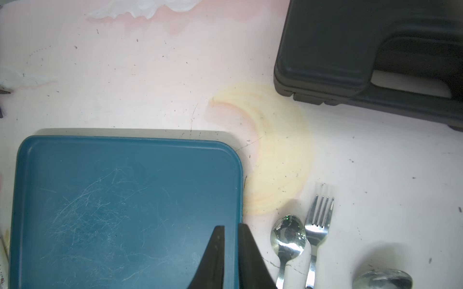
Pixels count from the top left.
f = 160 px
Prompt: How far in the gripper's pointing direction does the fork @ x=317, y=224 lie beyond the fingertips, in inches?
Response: 2.3 inches

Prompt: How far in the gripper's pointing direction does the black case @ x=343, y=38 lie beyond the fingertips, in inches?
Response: 3.2 inches

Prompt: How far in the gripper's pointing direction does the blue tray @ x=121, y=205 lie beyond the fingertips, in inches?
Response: 4.2 inches

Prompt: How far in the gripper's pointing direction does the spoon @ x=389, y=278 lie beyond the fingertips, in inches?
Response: 0.7 inches

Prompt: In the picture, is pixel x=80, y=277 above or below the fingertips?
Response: below

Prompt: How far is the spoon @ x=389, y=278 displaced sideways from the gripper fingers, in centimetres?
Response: 14.4 centimetres right

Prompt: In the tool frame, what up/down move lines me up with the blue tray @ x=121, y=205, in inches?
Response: 3.6 inches down

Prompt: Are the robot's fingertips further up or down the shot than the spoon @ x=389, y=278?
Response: up

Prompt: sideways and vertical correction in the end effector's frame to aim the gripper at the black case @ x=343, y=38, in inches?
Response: 3.4 inches right and 3.9 inches up

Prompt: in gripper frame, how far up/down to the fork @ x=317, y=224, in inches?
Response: 2.6 inches down

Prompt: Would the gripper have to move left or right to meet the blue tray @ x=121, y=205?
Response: left

